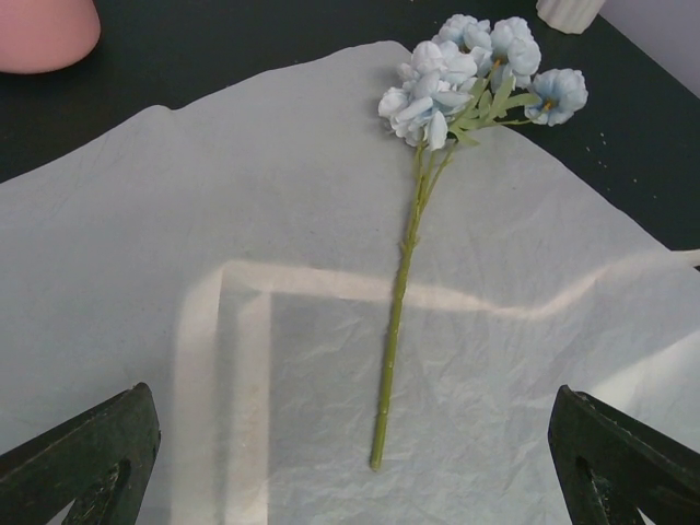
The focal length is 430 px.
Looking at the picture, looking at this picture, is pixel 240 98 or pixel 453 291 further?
pixel 240 98

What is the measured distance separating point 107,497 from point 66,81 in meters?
0.420

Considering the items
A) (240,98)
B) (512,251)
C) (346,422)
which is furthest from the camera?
(240,98)

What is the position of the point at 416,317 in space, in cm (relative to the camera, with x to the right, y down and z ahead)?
(4.8, 3.8, 32.2)

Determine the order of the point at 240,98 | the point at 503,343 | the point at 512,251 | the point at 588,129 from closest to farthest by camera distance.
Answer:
the point at 503,343
the point at 512,251
the point at 240,98
the point at 588,129

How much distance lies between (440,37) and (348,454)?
16.32 inches

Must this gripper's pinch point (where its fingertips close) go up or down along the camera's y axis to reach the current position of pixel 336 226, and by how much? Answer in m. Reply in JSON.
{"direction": "up", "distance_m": 0.065}

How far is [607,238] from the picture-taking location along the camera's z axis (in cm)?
39.3

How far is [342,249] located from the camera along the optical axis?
341mm

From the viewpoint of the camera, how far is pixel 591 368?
32.5 centimetres

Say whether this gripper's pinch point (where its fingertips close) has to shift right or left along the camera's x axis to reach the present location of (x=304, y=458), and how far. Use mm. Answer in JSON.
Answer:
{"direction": "left", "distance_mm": 30}

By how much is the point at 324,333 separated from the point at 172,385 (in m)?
0.103

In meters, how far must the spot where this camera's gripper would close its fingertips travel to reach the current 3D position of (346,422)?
0.192

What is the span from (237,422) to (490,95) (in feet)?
1.239

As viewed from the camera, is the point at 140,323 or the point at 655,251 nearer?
the point at 140,323

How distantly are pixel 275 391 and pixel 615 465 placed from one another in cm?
23.1

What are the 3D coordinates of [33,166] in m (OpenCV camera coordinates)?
(-0.247, -0.077, 0.329)

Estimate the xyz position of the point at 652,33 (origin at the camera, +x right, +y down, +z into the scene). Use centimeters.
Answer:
(46.4, -36.0, 65.6)

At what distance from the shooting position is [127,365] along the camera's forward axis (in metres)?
0.266

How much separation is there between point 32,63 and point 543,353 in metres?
0.481

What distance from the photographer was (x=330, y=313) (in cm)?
31.2

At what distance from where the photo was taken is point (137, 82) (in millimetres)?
394

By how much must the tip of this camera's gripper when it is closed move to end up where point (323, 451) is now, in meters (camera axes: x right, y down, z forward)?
(-0.019, 0.081, 0.169)

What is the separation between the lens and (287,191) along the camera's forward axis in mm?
358

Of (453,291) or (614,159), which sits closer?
(453,291)

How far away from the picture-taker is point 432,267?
0.348 m

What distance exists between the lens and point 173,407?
0.259 metres
